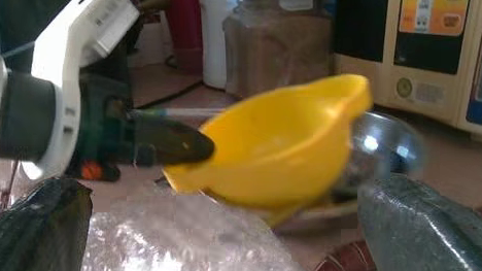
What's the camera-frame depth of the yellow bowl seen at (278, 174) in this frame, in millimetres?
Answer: It's 237 mm away.
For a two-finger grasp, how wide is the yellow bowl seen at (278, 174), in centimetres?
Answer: I'd say 11.4 cm.
